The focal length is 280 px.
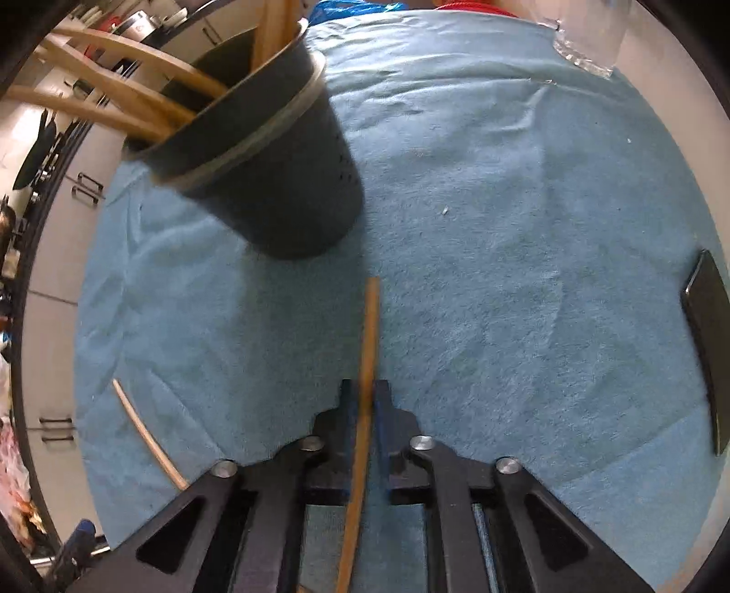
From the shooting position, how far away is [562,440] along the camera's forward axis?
0.10m

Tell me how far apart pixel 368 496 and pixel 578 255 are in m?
0.17

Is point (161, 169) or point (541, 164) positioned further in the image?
point (541, 164)

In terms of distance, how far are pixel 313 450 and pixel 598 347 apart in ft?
0.47

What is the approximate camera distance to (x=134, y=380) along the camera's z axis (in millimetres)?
166

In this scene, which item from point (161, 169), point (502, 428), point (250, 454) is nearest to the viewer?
point (161, 169)

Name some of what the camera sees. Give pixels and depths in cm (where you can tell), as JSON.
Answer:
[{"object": "clear glass", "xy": [588, 36]}, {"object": "longer chopstick", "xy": [146, 438], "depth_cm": 15.0}, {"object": "dark perforated holder", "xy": [283, 192], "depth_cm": 9.5}, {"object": "shorter chopstick", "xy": [371, 319], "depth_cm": 13.5}]

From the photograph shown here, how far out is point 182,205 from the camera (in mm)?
184

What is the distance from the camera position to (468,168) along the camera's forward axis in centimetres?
13.7

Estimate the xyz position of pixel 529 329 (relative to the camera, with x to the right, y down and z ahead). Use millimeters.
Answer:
(81, 7, 117)

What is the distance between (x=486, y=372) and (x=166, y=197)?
0.917 feet

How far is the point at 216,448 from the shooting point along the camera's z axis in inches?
5.56

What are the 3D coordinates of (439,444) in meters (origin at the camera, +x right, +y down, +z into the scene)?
(0.024, 0.040, 0.077)

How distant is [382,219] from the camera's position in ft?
0.47

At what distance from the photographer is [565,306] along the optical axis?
114 millimetres

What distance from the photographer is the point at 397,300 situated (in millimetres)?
134

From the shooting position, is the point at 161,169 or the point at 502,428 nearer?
the point at 161,169

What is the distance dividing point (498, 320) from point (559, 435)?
0.225ft
